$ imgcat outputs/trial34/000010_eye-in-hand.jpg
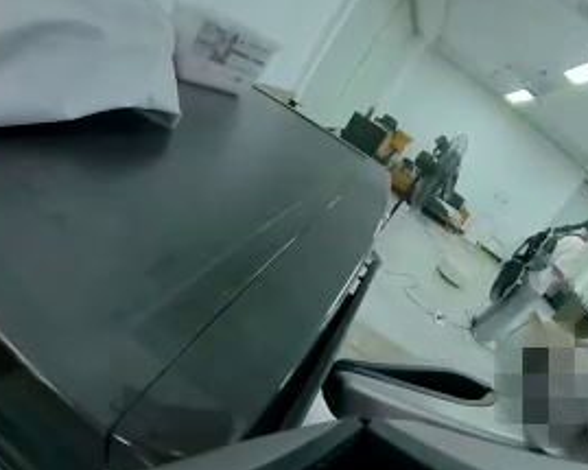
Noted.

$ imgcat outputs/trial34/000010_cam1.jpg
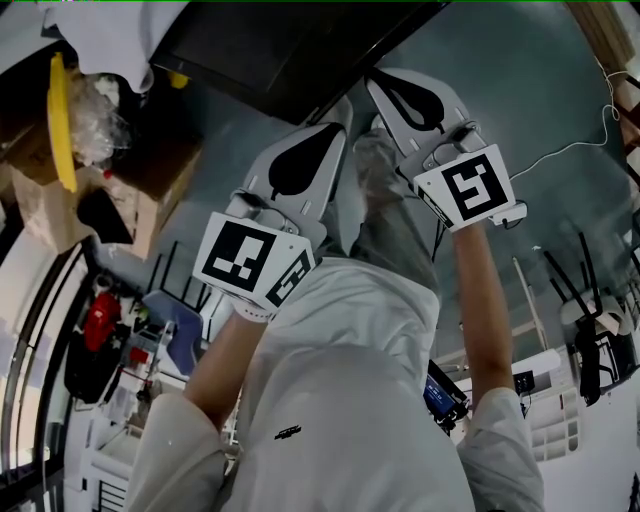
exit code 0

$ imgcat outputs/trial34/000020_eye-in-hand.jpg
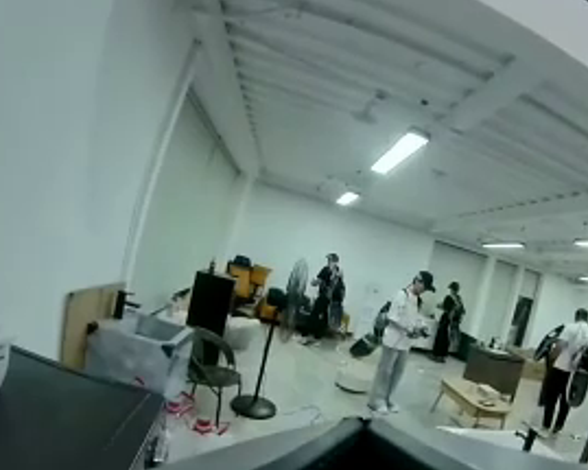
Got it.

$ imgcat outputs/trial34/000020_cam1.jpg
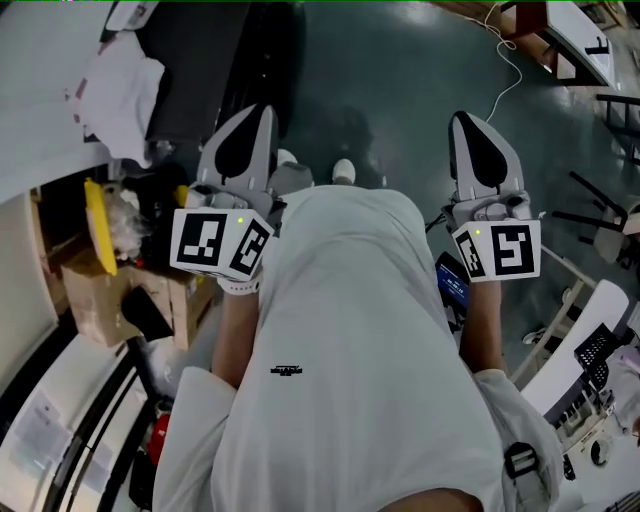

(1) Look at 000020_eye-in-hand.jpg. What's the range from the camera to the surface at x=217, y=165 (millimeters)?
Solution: 4267 millimeters
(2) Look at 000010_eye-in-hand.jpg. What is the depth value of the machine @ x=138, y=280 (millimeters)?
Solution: 129 millimeters
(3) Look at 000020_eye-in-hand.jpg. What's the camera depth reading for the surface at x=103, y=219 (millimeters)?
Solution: 1746 millimeters
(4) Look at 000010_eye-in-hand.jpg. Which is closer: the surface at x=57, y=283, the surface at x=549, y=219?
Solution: The surface at x=57, y=283
